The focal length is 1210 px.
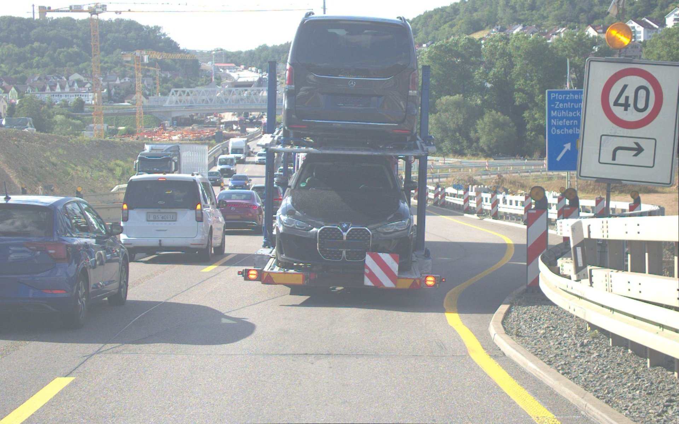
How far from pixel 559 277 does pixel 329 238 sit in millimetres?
3168

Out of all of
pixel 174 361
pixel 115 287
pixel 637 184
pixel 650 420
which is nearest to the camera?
pixel 650 420

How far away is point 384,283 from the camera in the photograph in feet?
50.3

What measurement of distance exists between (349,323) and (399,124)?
10.2 feet

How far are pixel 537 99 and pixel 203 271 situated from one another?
335 inches

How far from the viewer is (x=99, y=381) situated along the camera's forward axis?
31.8 feet

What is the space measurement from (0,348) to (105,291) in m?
2.22

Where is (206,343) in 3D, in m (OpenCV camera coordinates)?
(-1.32, 1.37, 12.28)

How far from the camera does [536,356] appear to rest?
10.9 metres

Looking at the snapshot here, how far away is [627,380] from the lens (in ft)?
31.5

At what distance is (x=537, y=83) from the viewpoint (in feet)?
52.5

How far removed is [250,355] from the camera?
11381 mm

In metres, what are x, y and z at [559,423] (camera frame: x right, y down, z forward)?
(1.50, 1.44, 8.16)

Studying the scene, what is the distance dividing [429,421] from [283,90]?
11.2 m

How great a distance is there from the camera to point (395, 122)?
15895 millimetres

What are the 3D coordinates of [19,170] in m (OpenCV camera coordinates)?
(-20.35, -2.34, 77.51)

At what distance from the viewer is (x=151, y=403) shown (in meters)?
8.88

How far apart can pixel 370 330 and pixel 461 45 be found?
441cm

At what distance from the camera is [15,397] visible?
901 cm

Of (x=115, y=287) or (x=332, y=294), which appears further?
(x=332, y=294)

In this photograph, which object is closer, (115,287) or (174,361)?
(174,361)

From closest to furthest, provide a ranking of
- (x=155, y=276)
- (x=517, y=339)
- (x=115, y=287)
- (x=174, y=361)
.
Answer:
(x=174, y=361) → (x=517, y=339) → (x=115, y=287) → (x=155, y=276)

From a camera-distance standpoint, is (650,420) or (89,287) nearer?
(650,420)
